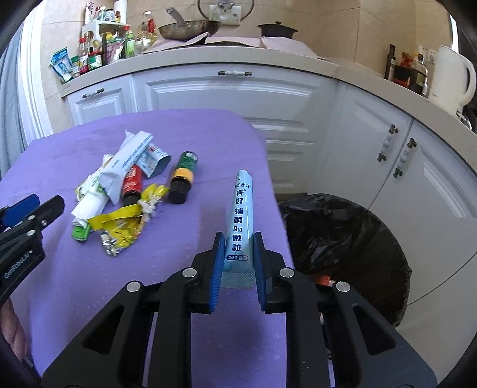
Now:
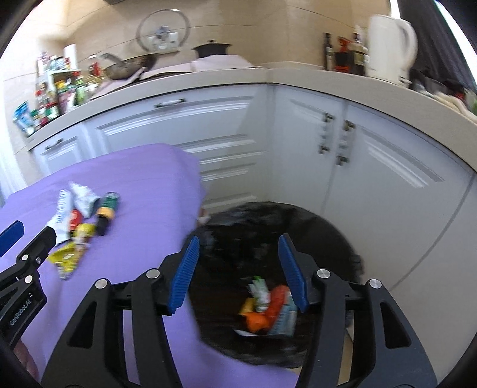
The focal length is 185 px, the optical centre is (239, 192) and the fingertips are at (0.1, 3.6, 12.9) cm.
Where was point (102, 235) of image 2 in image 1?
[177, 203]
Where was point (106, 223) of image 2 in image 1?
[187, 189]
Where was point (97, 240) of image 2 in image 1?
[169, 209]
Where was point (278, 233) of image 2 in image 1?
[341, 229]
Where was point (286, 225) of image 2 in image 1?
[349, 222]
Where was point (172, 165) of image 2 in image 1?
[253, 138]
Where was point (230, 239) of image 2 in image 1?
[299, 226]
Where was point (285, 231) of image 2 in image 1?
[348, 228]
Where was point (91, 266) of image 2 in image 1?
[152, 242]
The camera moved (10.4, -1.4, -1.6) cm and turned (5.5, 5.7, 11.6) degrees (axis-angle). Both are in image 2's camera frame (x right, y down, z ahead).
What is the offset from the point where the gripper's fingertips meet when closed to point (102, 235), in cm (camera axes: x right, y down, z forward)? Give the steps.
In image 1: (177, 203)
Lens distortion: too large to triangulate
Depth by eye ≈ 18.5 cm
Right of the camera ≈ -17.8 cm
Down from the camera ≈ 5.5 cm
Offset = (right, down, depth) − fingertips = (-17.8, 5.5, 18.5) − (0.1, 3.6, 12.9) = (-17.9, 1.9, 5.6) cm
Between the fingers? no
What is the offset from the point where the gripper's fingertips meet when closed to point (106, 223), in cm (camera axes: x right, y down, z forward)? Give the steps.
In image 1: (187, 189)
Lens distortion: too large to triangulate
Depth by eye ≈ 19.1 cm
Right of the camera ≈ -17.2 cm
Down from the camera ≈ 4.0 cm
Offset = (right, down, depth) − fingertips = (-17.2, 4.0, 19.1) − (0.1, 3.6, 12.9) = (-17.3, 0.4, 6.2) cm
Between the fingers? no
